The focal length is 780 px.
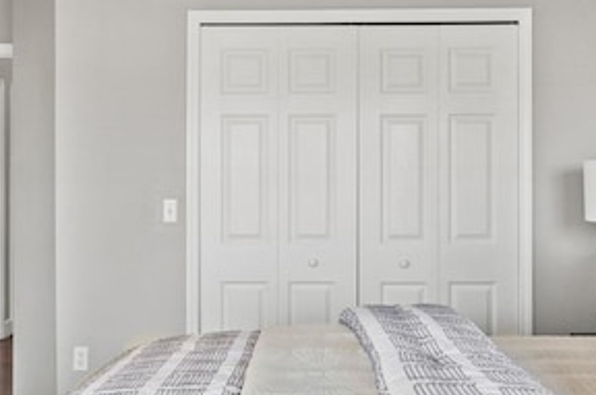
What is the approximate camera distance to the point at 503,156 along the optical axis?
3588mm

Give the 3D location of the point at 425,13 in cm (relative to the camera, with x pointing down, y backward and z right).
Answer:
(-84, -356, 58)

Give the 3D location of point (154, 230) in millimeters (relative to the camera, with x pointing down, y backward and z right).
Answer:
(152, -3626, -667)

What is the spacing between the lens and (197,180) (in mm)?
3589

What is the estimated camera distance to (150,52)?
3594 mm

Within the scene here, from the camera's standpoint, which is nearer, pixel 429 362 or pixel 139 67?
pixel 429 362

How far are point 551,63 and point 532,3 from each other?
0.94 feet

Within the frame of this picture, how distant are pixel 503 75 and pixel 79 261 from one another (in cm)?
213

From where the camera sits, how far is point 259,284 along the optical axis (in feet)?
11.9

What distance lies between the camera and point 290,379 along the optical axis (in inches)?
68.2

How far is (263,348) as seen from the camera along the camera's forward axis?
6.71ft

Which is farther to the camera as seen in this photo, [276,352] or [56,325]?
[56,325]

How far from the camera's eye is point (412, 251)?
11.9 ft

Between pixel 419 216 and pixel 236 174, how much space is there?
0.86m

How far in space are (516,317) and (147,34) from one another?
214 centimetres

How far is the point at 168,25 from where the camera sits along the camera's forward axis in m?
3.59

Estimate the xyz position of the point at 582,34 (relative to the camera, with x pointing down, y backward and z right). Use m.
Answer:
(-0.75, -3.58, 1.30)

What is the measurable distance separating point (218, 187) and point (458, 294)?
3.98 feet

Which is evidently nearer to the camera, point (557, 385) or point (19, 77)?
point (557, 385)

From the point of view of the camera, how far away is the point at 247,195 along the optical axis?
361cm

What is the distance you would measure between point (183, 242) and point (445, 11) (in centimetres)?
161
